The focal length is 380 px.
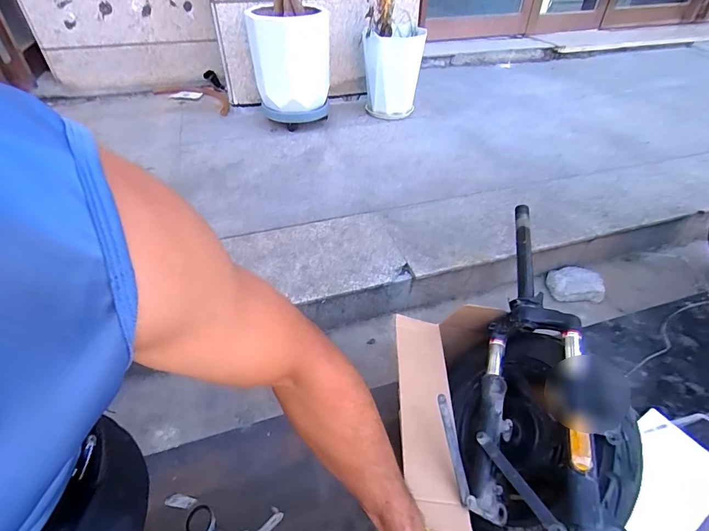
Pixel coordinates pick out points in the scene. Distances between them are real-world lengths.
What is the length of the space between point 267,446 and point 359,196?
2.595ft

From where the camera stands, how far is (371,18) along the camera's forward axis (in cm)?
158.4

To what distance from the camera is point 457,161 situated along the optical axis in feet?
4.866

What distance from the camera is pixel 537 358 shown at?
2.246 ft

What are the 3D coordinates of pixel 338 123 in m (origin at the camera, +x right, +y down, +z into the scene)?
(-0.071, -0.642, 1.716)

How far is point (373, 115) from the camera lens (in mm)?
1762

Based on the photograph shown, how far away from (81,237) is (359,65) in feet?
6.121

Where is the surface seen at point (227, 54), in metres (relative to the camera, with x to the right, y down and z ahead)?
(-0.548, -0.913, 1.636)

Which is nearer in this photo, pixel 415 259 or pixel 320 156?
pixel 415 259

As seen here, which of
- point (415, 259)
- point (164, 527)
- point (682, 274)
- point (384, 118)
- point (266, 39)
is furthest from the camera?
point (384, 118)

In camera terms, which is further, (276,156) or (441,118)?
(441,118)

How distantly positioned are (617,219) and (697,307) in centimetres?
34.0

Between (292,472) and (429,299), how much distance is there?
1.883ft

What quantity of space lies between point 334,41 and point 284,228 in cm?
108.0

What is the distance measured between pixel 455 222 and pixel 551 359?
609 mm

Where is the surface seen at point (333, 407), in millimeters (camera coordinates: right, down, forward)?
(-21, 143, 383)

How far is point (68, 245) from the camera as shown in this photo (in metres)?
0.155

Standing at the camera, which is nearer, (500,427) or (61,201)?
(61,201)

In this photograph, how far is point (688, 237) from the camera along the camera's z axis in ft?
4.444

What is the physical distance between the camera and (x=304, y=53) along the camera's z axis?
1.414 meters

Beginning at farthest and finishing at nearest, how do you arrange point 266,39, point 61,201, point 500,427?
point 266,39 → point 500,427 → point 61,201

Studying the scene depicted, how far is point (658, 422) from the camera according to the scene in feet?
2.784

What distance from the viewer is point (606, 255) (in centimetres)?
127.7
